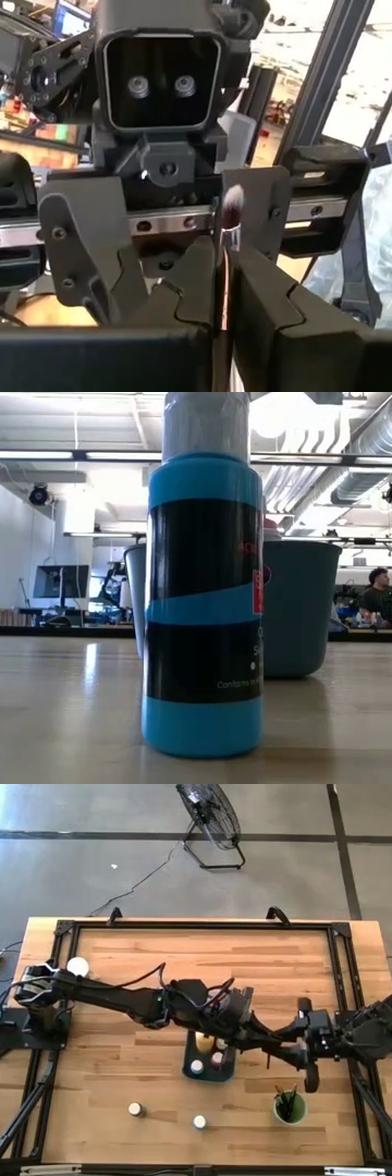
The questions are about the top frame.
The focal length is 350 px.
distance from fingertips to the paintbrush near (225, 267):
2.0 centimetres
